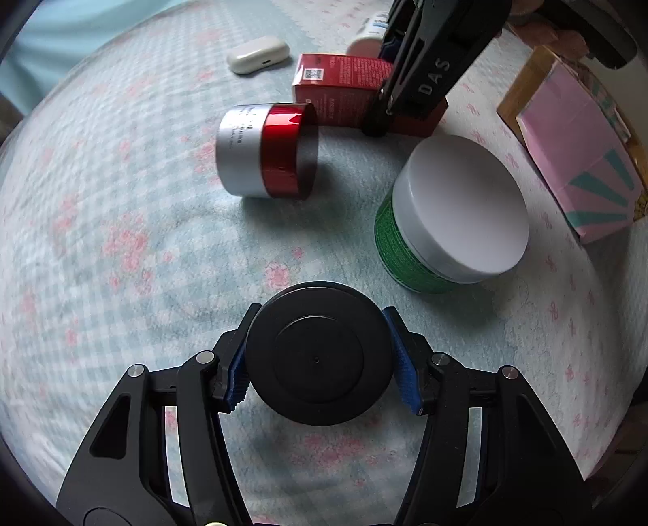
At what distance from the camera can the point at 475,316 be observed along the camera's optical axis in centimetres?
12.2

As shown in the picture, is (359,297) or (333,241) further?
(333,241)

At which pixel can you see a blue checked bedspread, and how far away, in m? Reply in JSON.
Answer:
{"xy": [121, 242], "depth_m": 0.123}

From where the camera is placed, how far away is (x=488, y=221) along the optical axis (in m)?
0.086

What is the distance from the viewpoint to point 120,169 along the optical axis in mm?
140

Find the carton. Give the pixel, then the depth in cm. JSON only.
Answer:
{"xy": [340, 89], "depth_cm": 13.1}

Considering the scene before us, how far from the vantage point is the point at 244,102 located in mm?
163

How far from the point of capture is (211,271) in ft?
0.402

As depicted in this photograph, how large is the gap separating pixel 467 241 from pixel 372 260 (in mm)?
56

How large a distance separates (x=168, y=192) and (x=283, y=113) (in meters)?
0.092

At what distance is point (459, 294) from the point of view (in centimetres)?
12.6

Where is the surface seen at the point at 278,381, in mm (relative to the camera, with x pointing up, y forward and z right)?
(-42, 70, -15)

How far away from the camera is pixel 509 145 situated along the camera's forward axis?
0.168m

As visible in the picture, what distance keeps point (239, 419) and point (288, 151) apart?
0.431 ft

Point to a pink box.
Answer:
(579, 149)

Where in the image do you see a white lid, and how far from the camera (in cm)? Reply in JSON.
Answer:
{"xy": [453, 210], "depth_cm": 8.6}

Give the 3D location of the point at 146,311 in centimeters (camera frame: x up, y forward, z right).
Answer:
(-3.6, 11.2, -10.1)

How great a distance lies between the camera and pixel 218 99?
0.164 meters

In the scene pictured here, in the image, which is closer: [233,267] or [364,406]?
[364,406]

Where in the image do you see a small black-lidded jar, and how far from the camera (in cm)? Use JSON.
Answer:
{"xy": [320, 352], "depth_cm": 7.1}

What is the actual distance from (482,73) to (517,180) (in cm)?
16.9

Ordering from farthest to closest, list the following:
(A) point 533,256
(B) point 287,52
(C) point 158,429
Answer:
(B) point 287,52
(A) point 533,256
(C) point 158,429
